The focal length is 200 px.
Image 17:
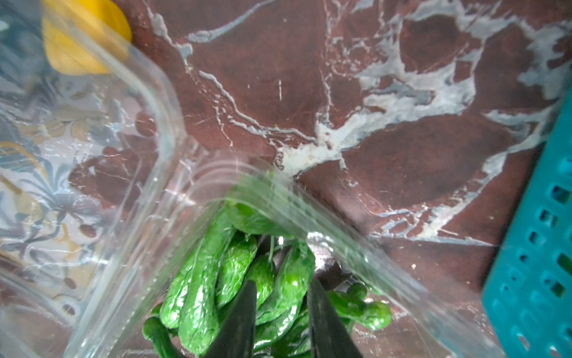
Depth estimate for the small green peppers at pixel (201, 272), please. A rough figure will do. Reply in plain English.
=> The depth is 4 in.
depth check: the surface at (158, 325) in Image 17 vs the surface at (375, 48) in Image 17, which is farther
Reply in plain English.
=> The surface at (158, 325) in Image 17 is further.
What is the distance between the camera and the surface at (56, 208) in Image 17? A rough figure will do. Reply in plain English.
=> Maybe 5 in.
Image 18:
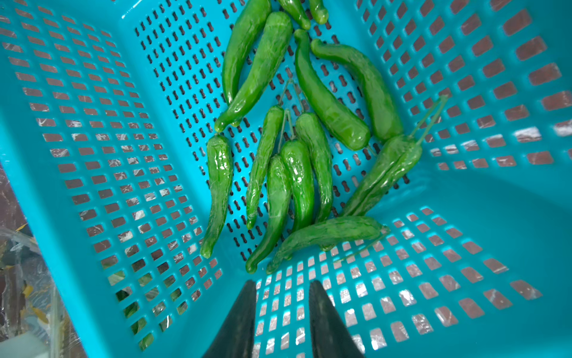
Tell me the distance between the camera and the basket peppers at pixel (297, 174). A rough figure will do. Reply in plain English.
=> Close to 6 in.
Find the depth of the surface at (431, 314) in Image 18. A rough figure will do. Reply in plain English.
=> It's roughly 4 in from the lens.
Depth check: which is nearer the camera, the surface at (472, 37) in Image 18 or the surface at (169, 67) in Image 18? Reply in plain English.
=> The surface at (472, 37) in Image 18 is the nearer one.
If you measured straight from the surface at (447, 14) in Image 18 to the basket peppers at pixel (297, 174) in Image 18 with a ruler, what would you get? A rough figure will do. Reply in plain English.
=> Straight line: 5 in.
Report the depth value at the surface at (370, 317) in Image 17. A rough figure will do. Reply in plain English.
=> Estimated at 4 in.
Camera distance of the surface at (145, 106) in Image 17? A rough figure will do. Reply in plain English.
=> About 4 in from the camera.
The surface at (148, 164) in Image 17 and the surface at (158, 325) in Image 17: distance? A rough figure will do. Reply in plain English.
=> Roughly 4 in in a straight line.
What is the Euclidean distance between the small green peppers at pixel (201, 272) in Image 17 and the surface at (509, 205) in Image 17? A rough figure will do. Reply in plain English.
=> Close to 6 in.
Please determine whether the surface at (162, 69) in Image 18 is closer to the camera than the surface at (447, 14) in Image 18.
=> nope
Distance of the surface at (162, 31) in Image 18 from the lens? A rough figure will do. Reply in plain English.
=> It's 8 in away.
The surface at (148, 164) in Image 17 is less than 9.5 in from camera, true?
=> yep
